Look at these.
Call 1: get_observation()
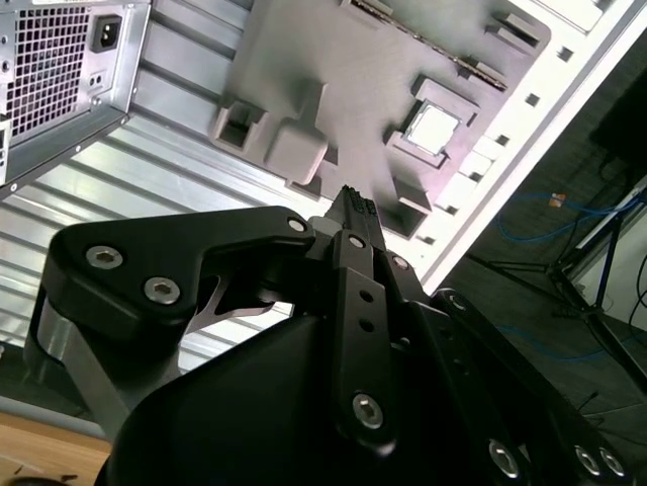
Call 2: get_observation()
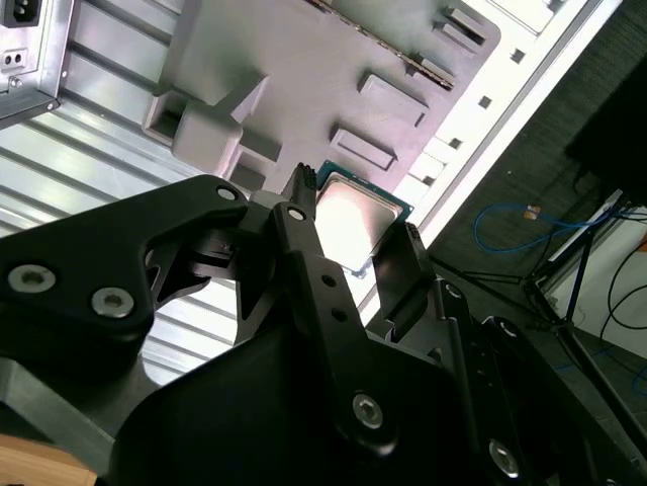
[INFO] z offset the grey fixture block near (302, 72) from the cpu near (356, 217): 16 cm
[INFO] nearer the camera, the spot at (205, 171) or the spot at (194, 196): The spot at (194, 196)
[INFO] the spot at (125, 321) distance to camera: 6 cm
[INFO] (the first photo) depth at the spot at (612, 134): 118 cm
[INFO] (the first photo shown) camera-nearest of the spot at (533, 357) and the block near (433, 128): The block near (433, 128)
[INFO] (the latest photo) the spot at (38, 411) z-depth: 6 cm
